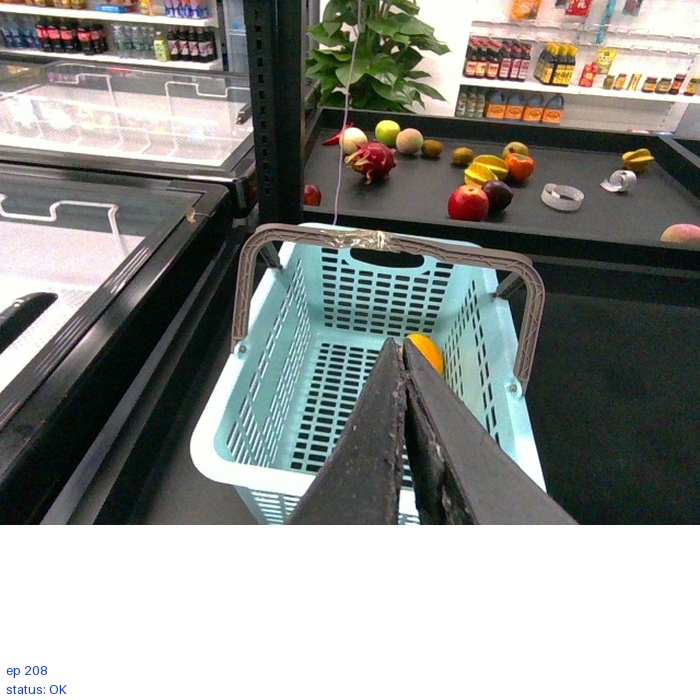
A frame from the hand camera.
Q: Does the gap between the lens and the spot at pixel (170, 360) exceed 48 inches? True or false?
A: false
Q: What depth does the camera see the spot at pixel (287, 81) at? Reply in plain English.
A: Roughly 29.6 inches.
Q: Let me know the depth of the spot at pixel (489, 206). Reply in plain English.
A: 44.2 inches.
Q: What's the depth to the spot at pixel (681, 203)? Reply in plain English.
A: Around 49.3 inches.
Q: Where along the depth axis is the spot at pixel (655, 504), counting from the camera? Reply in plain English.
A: It's 21.6 inches away.
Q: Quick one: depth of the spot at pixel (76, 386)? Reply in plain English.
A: Depth: 17.6 inches.
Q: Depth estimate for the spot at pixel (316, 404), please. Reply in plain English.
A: I'd estimate 25.0 inches.
